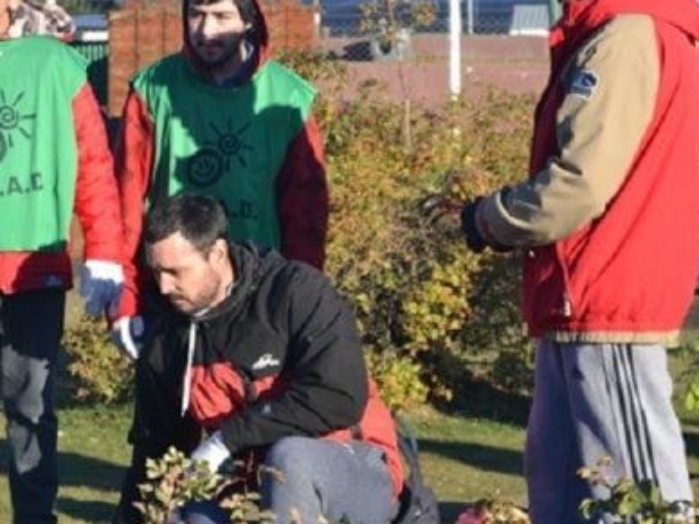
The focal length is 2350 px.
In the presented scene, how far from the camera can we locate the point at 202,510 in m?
5.52

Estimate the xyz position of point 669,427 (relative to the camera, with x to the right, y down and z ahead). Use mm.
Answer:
(715, 371, 5288)

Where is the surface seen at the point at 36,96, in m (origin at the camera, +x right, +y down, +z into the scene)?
(-0.87, -0.46, 6.50)

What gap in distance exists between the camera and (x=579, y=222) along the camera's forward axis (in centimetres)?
520

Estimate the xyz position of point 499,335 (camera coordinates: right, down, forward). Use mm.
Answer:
(712, 350, 11167)

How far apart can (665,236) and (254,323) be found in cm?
107

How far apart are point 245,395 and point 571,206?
1070 millimetres

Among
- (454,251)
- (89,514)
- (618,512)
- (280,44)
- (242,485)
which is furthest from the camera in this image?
(280,44)

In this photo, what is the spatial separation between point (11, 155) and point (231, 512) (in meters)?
2.01

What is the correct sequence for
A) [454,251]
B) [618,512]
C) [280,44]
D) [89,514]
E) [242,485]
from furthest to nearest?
[280,44] → [454,251] → [89,514] → [242,485] → [618,512]

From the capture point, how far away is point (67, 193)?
655 cm

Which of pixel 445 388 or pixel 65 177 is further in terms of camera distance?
pixel 445 388

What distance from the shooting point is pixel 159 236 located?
567cm

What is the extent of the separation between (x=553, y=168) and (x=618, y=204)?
18cm

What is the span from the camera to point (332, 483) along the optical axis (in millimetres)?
5500

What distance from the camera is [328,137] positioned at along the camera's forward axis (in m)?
11.5

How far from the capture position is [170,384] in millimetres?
5911

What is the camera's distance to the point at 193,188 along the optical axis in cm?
658

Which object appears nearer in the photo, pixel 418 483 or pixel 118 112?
pixel 418 483

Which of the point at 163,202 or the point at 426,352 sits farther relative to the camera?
the point at 426,352

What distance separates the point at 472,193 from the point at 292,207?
4.61 m

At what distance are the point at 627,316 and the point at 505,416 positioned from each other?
5789 millimetres

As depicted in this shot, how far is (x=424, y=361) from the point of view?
36.6ft
